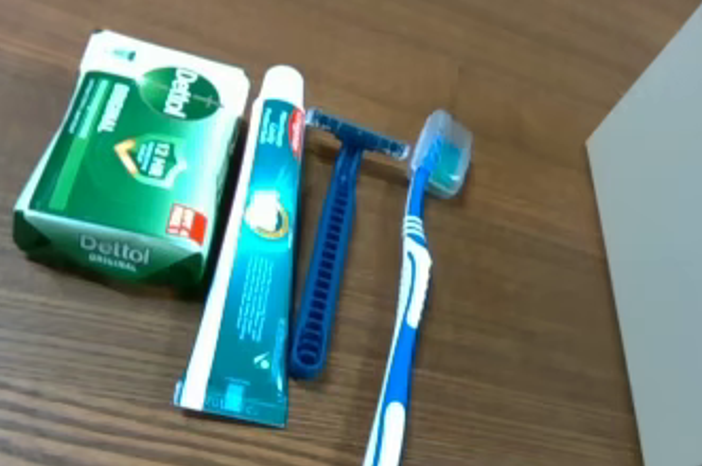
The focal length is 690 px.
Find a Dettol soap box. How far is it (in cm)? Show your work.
Position in the image: (117, 204)
Opposite edges: (51, 139), (221, 187)
Apparent size = sqrt((221 - 51)^2 + (187 - 139)^2) = 177 px
Physical size: about 5.2 cm
Distance = focal length * physical size / apparent size = 690 * 5.2 / 177 = 20.3 cm
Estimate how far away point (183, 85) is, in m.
0.24
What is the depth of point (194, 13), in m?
0.30
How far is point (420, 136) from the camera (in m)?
0.30
